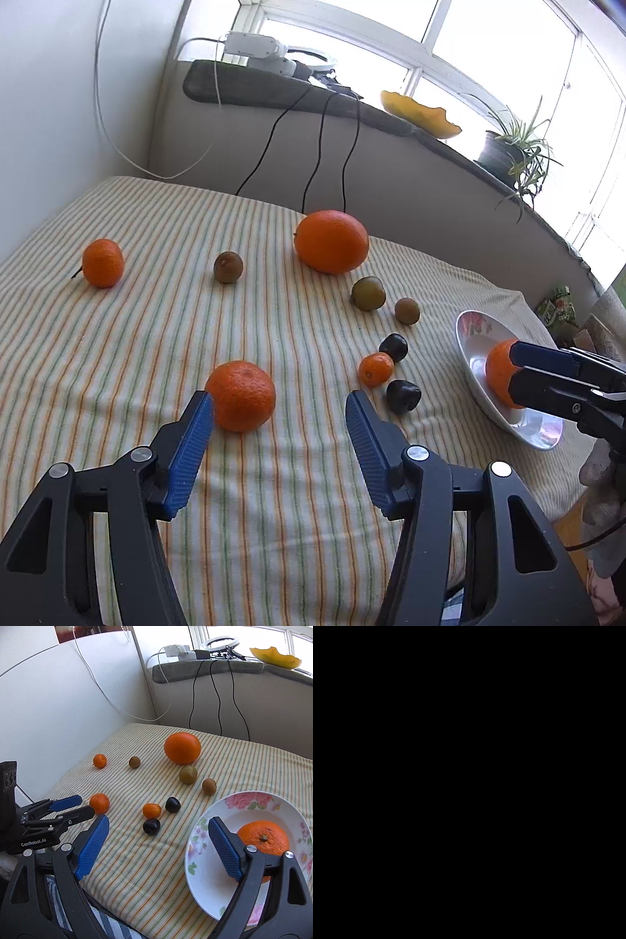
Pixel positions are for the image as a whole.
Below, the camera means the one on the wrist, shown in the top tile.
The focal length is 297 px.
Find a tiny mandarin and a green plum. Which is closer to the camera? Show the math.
Tiny mandarin: pixel (376, 370), depth ~ 19.5 cm
Green plum: pixel (368, 293), depth ~ 26.0 cm
Compare the depths: 19.5 < 26.0
Closer to the camera: tiny mandarin
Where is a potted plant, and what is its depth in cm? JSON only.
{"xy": [509, 149], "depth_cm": 40.7}
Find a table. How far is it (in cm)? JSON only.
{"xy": [47, 385], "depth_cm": 12.7}
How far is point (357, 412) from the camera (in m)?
0.10
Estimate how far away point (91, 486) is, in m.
0.06
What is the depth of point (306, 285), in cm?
27.2
